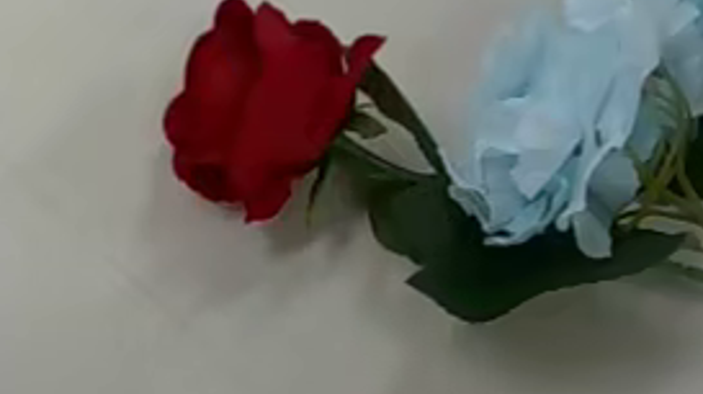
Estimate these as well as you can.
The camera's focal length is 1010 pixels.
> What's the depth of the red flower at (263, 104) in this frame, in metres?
0.368 metres
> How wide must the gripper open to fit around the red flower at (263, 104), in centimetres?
6.4 centimetres
